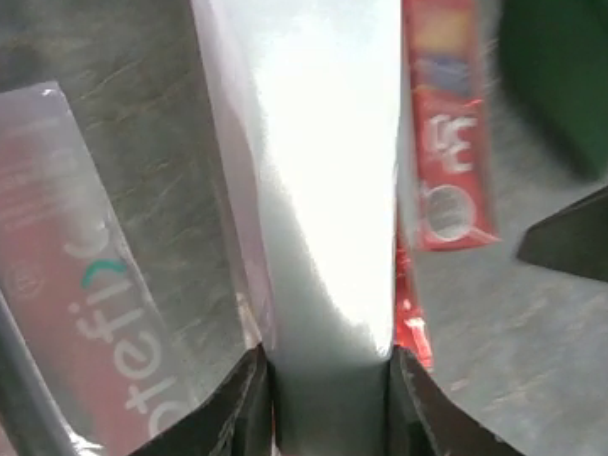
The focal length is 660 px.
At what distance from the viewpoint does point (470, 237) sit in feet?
1.062

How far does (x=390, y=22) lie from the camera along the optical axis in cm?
12.4

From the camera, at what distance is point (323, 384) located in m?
0.134

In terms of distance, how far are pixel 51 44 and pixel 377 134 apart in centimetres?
17.9

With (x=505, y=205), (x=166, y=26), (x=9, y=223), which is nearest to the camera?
(x=9, y=223)

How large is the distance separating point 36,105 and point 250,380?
0.455ft

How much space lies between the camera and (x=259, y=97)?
0.123 metres

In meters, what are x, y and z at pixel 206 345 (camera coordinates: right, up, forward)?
(-0.041, -0.050, 0.279)

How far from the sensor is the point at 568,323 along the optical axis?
42.8cm

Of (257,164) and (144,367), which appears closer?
(257,164)

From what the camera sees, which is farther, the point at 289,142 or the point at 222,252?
the point at 222,252

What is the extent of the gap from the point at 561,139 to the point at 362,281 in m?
0.362

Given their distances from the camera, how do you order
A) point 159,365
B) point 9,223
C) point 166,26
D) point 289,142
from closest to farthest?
point 289,142 → point 9,223 → point 159,365 → point 166,26

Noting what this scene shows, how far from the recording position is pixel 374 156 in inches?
5.01

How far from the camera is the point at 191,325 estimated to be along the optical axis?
276 millimetres

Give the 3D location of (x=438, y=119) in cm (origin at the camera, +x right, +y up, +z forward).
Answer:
(6.5, 5.2, 31.9)

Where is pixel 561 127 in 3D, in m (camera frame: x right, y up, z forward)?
(0.159, 0.062, 0.406)

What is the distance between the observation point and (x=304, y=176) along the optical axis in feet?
0.413

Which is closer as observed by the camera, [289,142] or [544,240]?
[289,142]

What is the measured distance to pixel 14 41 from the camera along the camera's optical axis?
0.826 ft

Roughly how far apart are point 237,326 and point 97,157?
0.296 ft

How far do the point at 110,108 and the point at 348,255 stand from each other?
17.2cm
